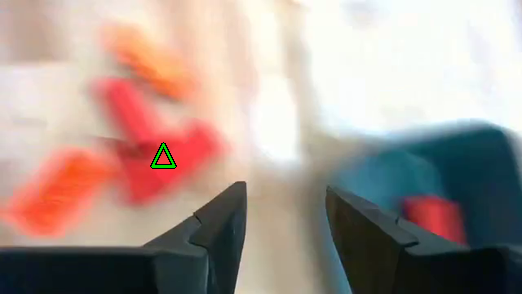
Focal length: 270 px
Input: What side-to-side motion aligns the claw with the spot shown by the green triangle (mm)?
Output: left by 86 millimeters
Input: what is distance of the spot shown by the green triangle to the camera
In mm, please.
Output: 198 millimeters
